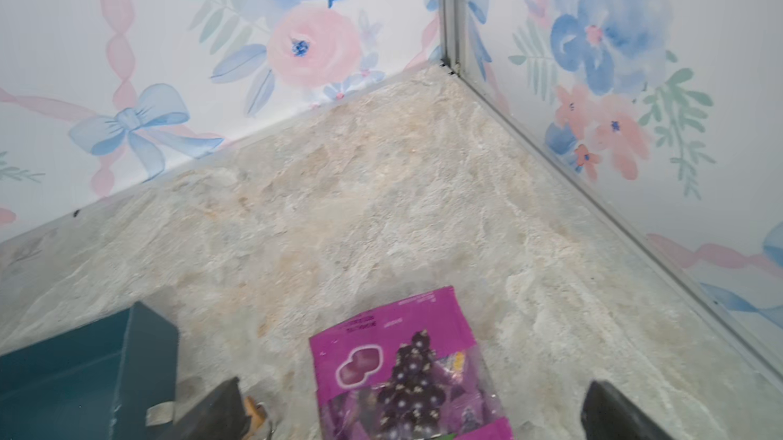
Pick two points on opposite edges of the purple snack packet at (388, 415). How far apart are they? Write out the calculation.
Real span ~ 13.5 cm
Edges: (321, 426), (497, 399)
Apparent span = sqrt((497 - 321)**2 + (426 - 399)**2) = 178 px
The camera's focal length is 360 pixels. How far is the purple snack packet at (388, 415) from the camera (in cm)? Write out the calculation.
Distance = focal length * real span / apparent span = 360 * 13.5 / 178 = 27.3 cm
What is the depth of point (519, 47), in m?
0.467
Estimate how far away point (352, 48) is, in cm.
57.1
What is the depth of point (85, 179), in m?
0.500
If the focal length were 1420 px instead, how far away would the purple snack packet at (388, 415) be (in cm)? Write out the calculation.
Distance = focal length * real span / apparent span = 1420 * 13.5 / 178 = 107.7 cm
